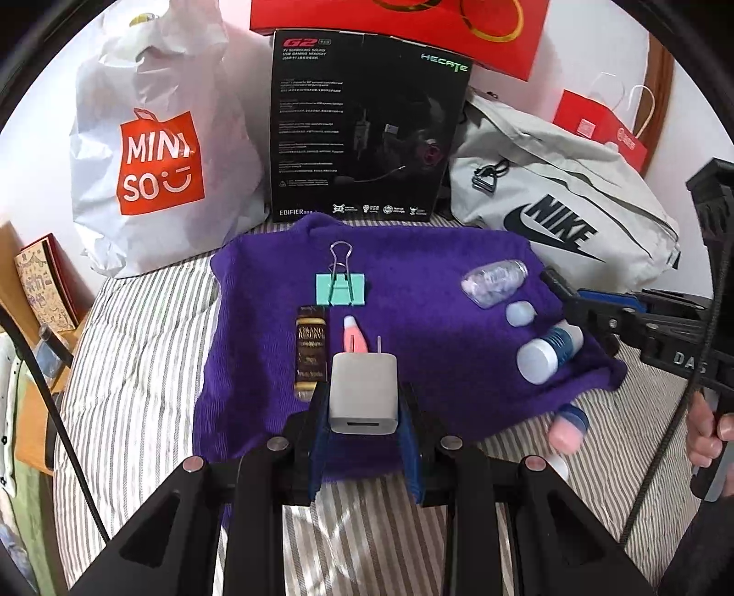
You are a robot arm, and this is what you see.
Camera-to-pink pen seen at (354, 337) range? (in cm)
20.9
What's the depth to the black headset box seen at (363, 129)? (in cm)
24.8
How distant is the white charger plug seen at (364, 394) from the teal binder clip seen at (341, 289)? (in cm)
14.7
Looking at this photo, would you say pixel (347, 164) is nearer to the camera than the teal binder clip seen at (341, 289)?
No.
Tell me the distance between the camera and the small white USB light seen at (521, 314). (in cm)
23.8
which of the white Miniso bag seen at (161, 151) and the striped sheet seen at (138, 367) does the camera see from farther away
striped sheet
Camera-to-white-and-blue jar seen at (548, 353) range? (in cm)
19.1
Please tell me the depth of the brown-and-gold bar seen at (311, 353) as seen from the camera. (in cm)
19.8
